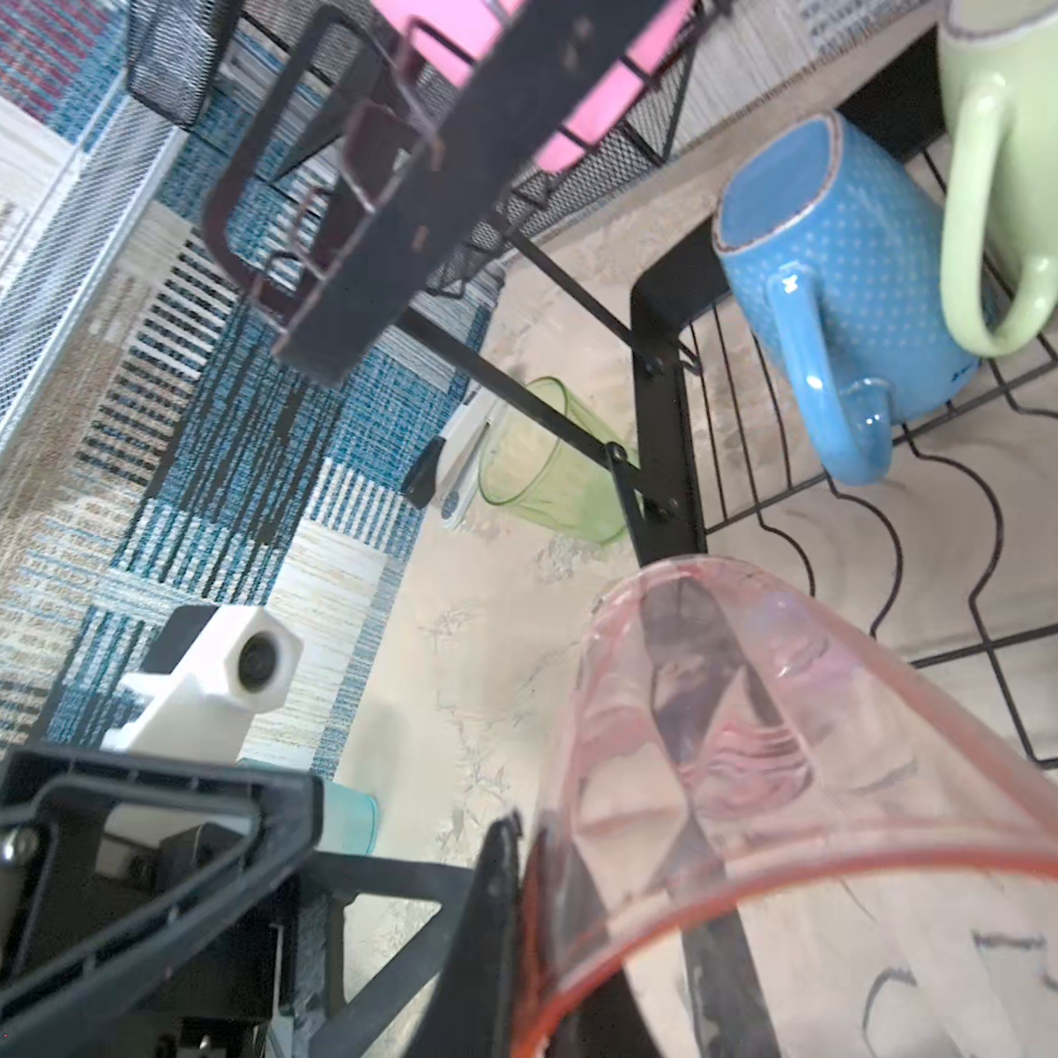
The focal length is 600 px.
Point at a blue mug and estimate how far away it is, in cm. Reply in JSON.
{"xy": [830, 229], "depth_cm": 20.6}
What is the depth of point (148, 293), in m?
0.58
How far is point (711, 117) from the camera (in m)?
0.52
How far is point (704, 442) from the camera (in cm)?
35.8
